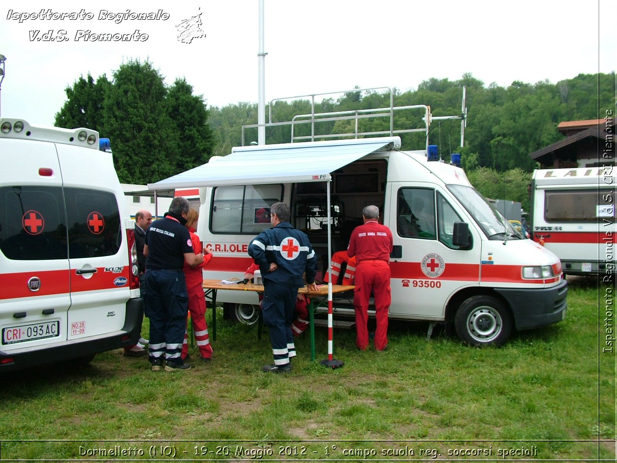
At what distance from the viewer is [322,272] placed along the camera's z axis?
8.47 m

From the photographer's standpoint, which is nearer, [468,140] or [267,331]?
[267,331]

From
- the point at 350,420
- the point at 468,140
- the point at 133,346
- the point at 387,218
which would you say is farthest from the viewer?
the point at 468,140

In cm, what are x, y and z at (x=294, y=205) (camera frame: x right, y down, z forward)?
(-22, -39, 839)

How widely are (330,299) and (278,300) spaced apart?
0.58 meters

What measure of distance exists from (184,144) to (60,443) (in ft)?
104

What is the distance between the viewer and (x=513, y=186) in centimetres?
2128

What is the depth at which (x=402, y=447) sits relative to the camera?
3.95 metres

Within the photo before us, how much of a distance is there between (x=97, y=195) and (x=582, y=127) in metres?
21.6

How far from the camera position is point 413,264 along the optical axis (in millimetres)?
7141

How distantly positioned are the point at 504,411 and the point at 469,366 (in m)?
1.51

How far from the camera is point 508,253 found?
21.9 ft

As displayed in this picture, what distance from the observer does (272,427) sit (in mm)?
4305

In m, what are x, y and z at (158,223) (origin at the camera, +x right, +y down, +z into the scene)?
(-1.64, -0.09, 6.01)

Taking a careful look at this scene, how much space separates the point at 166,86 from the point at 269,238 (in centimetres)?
3061

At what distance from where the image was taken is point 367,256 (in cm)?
678

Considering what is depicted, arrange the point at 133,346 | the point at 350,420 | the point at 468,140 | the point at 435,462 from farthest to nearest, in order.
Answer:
the point at 468,140
the point at 133,346
the point at 350,420
the point at 435,462

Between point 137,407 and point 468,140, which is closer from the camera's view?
point 137,407

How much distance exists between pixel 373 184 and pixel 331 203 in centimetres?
74

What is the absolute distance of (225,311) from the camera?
8.69 meters

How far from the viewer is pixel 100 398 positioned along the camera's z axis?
17.1 feet

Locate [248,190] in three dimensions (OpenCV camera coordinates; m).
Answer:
(-0.92, -0.62, 8.31)

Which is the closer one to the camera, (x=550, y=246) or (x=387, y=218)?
(x=387, y=218)
